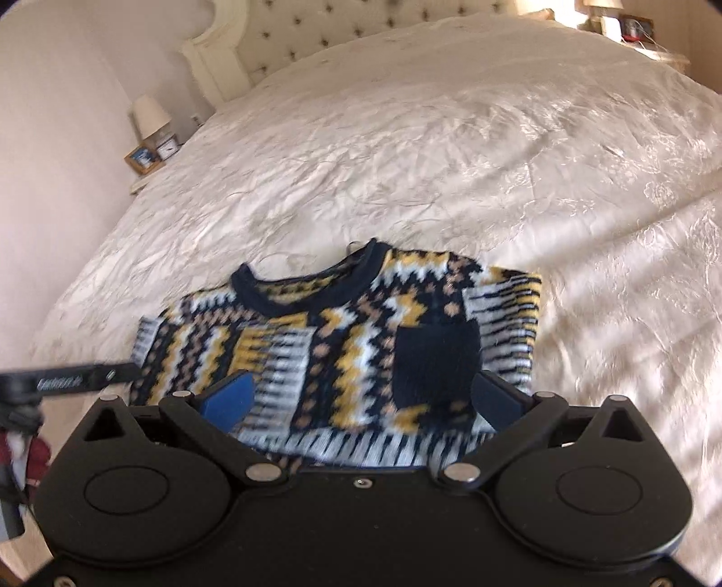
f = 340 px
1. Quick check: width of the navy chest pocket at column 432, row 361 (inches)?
roughly 2.5 inches
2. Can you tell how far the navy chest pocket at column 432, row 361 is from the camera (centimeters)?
roughly 24.2 centimeters
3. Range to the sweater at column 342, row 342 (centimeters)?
roughly 27.9 centimeters
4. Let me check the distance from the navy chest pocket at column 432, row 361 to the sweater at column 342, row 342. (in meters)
roughly 0.078 meters
